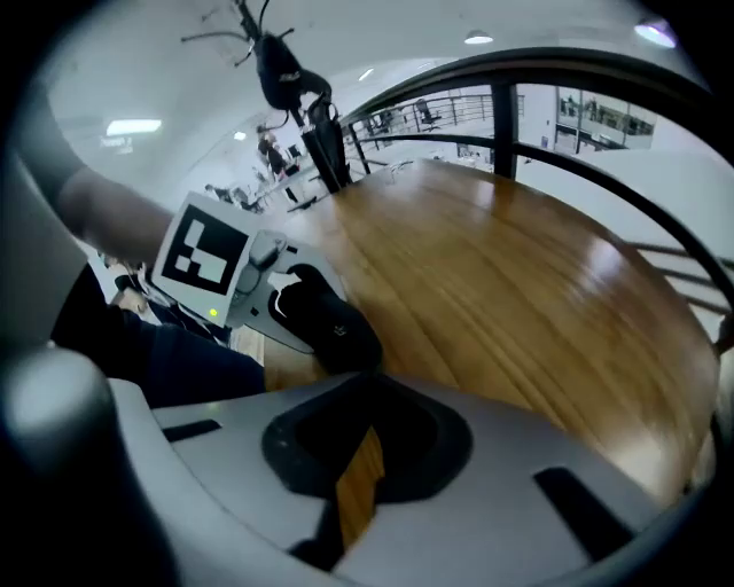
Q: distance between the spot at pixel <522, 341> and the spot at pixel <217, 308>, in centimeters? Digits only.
27.6

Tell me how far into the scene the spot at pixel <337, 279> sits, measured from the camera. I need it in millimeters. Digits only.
218

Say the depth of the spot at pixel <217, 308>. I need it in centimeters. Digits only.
10.9

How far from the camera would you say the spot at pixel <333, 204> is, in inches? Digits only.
20.6

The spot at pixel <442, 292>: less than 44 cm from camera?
yes

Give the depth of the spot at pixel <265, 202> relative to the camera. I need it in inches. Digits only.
147.4

